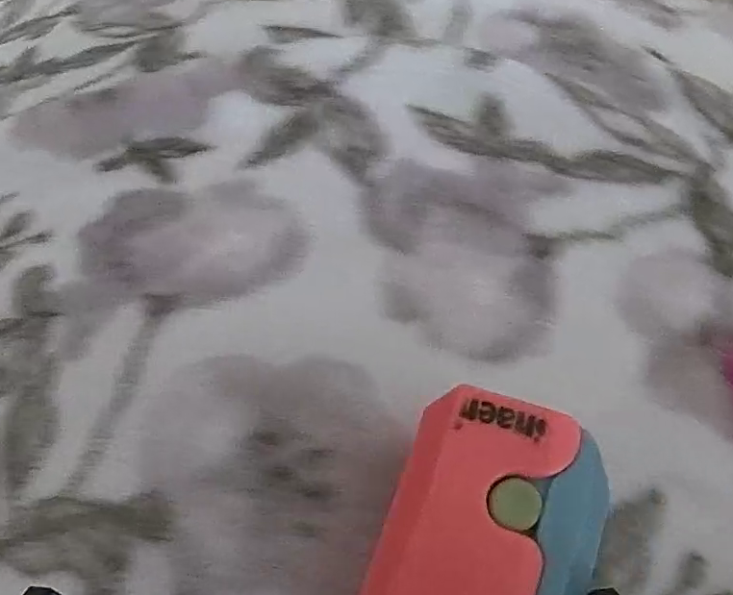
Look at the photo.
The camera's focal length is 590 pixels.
<question>Could you work out the distance between the point at (x=419, y=4) and the point at (x=661, y=186), in cm? Digits only.</question>
<answer>12</answer>
<question>Not the pixel distance, the real one: how far is the point at (x=211, y=414) from the point at (x=678, y=161), in cm? Digits only.</question>
<answer>17</answer>
<question>How long would a straight line from the point at (x=228, y=581) to the point at (x=249, y=178) be, in cm? Digits only.</question>
<answer>11</answer>
<question>camera to the point at (x=211, y=414) distance pls
(in cm) Digits only.</question>
<answer>13</answer>
<question>In this image, is the point at (x=419, y=4) over 60 cm away from the camera? Reply YES or NO.</question>
<answer>NO</answer>
<question>Distance from camera: which is greater, the point at (x=228, y=581) or the point at (x=661, y=186)?</question>
<answer>point at (x=661, y=186)</answer>
<question>At what distance from the camera does the point at (x=348, y=515) appear, in cm? Digits only.</question>
<answer>12</answer>
